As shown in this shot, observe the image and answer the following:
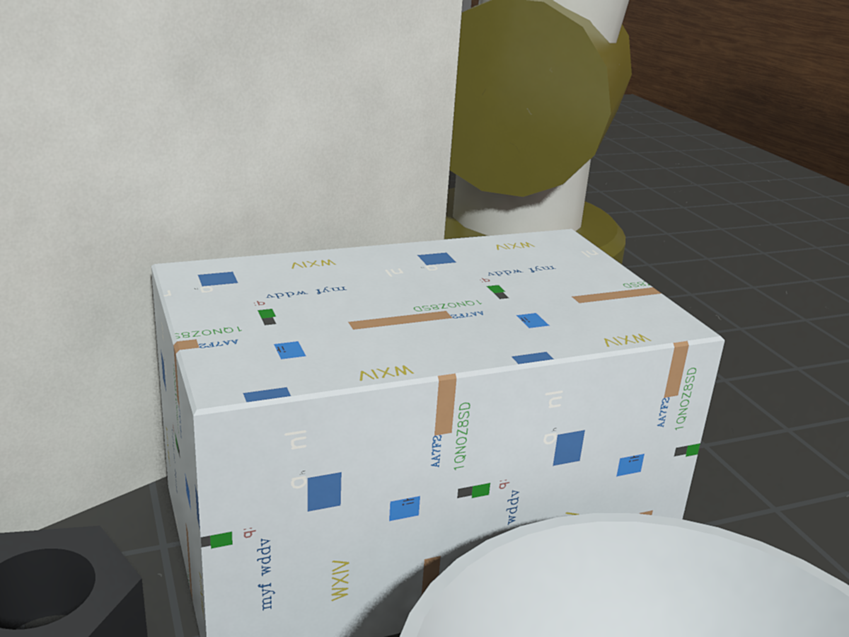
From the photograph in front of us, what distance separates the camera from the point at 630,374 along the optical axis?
0.207 m

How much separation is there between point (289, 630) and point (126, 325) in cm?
9.1

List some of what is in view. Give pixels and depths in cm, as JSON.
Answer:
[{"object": "box", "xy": [409, 416], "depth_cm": 19.0}]

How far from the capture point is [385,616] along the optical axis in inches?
8.39

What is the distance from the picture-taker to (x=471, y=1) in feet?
14.055

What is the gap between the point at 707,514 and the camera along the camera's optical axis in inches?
10.53

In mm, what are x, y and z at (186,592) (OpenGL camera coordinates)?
(-59, -68, -226)

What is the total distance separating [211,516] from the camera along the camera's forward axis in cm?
18.3

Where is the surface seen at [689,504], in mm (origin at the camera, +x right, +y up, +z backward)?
(79, -56, -271)

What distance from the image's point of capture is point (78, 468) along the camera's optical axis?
0.245 m

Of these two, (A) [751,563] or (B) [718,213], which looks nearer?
(A) [751,563]

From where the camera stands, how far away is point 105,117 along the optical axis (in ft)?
0.703

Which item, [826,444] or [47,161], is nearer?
[47,161]

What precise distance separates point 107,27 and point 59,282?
0.062m

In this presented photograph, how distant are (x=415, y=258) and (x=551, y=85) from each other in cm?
11.1

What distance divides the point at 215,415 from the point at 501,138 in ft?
0.635

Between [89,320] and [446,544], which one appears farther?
[89,320]

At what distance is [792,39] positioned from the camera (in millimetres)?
2874
